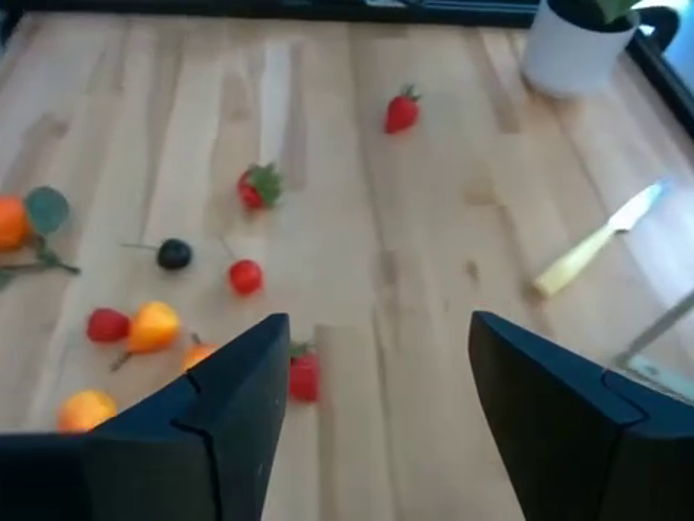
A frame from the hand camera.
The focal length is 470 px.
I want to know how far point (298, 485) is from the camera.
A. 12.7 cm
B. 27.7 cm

B

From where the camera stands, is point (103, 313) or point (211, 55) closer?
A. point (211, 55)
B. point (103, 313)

B

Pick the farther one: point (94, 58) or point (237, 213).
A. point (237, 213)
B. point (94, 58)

B

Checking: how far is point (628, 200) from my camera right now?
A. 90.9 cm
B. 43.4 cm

B

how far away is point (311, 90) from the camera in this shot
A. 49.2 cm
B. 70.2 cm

A

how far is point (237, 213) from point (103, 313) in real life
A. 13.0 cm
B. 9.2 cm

A

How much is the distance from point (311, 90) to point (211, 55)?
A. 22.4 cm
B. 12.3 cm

B

